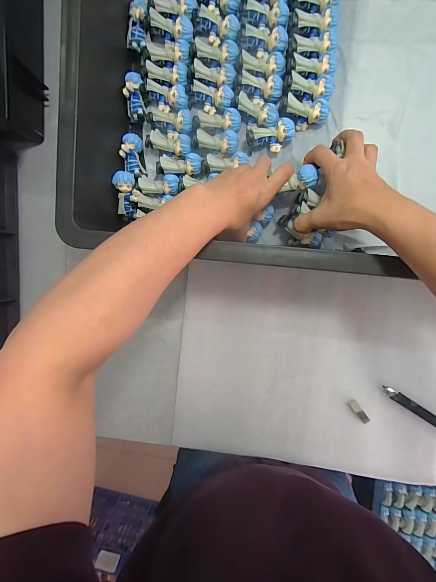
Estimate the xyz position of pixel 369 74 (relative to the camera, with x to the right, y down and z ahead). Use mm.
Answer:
(197, -282, 351)

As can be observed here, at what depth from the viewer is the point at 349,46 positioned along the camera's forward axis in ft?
1.16

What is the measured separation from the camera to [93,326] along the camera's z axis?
176 mm

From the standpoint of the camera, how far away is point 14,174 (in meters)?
0.42

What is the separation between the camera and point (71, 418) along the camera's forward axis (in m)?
0.16

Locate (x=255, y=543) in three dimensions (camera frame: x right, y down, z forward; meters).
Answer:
(0.027, 0.185, 0.198)

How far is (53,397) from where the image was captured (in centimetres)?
15.4

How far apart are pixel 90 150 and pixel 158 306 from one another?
8.84 inches

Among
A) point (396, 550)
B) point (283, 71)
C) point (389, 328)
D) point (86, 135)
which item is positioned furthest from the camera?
point (389, 328)

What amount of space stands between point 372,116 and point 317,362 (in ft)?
1.14

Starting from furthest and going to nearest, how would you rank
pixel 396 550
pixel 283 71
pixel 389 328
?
pixel 389 328
pixel 283 71
pixel 396 550

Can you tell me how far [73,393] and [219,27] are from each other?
1.482 feet

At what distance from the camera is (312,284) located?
0.40 m

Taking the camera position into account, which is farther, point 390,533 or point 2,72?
point 2,72

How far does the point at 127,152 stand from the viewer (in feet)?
1.22

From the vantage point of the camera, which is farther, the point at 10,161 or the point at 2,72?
the point at 10,161

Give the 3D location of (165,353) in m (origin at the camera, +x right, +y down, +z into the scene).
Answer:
(-0.085, 0.101, 0.436)

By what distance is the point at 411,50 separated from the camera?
344 mm

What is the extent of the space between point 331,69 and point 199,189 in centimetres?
25.3

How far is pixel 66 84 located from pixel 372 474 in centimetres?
64.9

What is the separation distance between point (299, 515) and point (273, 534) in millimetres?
29

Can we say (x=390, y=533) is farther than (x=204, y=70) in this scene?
No

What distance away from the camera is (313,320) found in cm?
40.6
